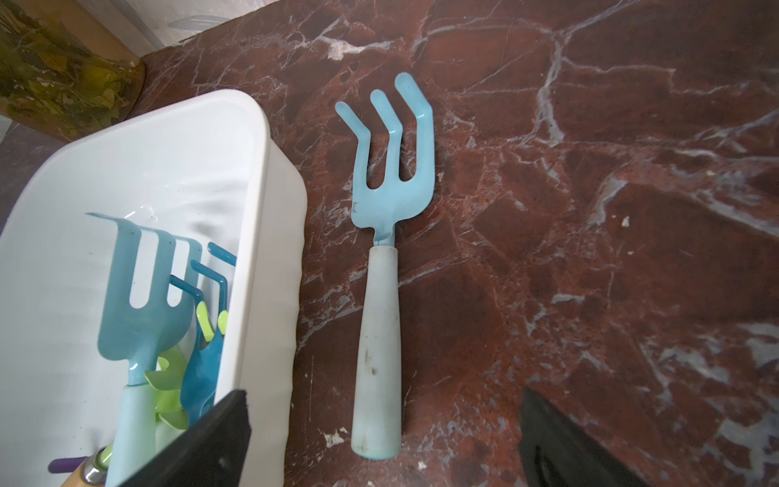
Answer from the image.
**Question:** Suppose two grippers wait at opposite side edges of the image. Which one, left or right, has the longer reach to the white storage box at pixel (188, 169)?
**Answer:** right

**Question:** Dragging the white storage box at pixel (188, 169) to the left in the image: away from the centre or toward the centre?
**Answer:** away from the centre

